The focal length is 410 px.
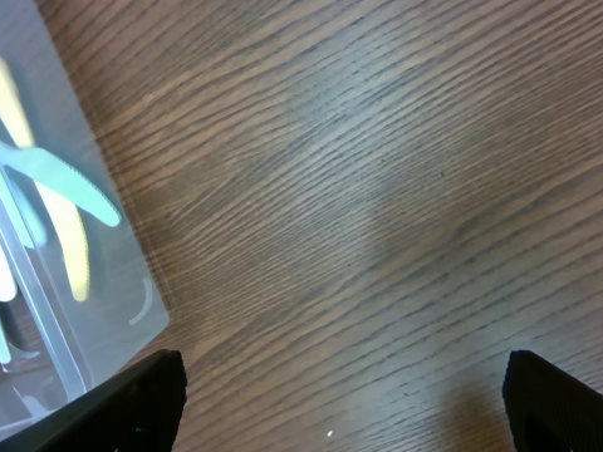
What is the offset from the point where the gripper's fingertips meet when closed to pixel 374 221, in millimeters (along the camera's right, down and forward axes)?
(37, -37, 155)

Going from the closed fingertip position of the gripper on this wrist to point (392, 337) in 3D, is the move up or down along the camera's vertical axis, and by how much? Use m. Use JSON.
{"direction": "down", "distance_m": 0.037}

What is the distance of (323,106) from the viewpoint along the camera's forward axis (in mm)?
245

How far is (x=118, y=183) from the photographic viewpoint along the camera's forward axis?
292mm

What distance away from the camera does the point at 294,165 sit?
256 mm

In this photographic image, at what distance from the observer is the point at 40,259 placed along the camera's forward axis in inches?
12.12

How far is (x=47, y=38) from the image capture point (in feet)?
0.94

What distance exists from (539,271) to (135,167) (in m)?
0.27

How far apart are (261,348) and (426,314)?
0.377 ft

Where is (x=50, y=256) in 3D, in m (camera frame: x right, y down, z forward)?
(-0.177, 0.022, 0.304)

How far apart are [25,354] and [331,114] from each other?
0.31 meters

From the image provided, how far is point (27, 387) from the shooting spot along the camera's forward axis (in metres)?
0.35

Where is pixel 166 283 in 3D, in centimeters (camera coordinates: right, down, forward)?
(-9.4, 4.0, 29.6)

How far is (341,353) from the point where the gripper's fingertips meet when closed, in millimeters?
184

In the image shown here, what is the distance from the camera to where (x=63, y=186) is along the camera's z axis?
11.24 inches

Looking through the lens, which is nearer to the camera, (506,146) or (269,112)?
(506,146)

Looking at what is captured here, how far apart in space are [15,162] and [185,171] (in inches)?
4.52

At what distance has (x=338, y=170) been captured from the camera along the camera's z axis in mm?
250

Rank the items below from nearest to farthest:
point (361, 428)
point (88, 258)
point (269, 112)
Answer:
1. point (269, 112)
2. point (361, 428)
3. point (88, 258)

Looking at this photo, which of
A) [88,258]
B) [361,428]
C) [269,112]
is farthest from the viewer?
[88,258]

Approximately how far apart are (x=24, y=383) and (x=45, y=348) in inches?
1.61

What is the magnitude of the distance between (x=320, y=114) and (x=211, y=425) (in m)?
0.24

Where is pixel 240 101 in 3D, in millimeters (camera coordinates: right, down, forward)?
(-37, -78, 259)

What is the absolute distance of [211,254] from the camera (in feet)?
0.93

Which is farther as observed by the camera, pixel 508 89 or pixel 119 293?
pixel 119 293

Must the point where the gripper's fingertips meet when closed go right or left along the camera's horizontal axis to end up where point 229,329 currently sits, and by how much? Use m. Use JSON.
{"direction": "left", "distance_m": 0.058}

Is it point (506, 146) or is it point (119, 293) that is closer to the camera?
point (506, 146)
